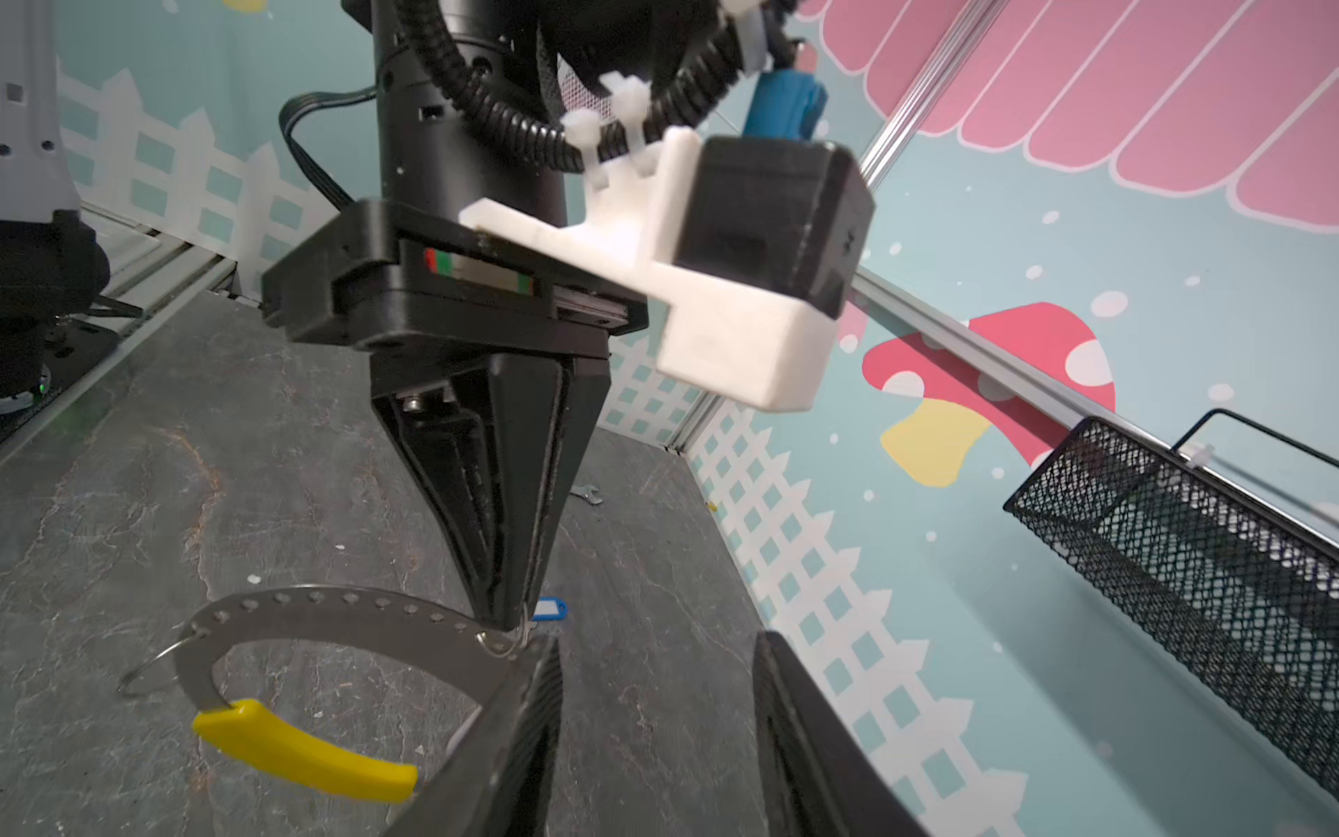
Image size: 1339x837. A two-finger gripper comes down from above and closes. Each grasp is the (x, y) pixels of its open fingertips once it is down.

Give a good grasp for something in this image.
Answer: [[88, 695], [194, 678]]

